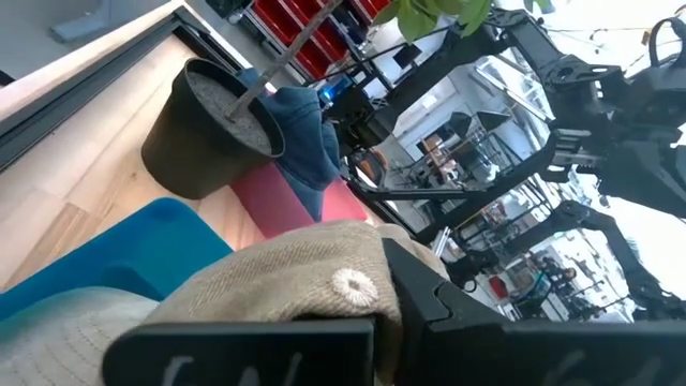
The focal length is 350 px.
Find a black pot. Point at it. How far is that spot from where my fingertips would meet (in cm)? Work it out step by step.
Where the fingertips would meet: at (378, 256), depth ≈ 11.0 cm
Black pot: at (196, 157), depth ≈ 30.8 cm
Ahead = object depth - fingertip depth = 30.8 - 11.0 = 19.8 cm
Right of the fingertips ≈ -14.3 cm
Down from the fingertips ≈ -5.4 cm
Total distance = √(ahead² + right² + down²) = √(19.8² + (-14.3)² + (-5.4)²) = 25.0 cm
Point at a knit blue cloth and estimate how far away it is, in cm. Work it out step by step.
Location: (308, 164)
Opposite edges: (290, 87), (322, 211)
Apparent size = √((322 - 290)² + (211 - 87)²) = 128 px
Real size ≈ 17.0 cm
Depth = focal length · real size / apparent size = 350 · 17.0 / 128 = 46.5 cm
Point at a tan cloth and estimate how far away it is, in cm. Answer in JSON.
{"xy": [274, 283], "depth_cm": 7.0}
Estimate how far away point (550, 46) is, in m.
0.520
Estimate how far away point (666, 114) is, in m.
0.328
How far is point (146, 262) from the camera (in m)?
0.231
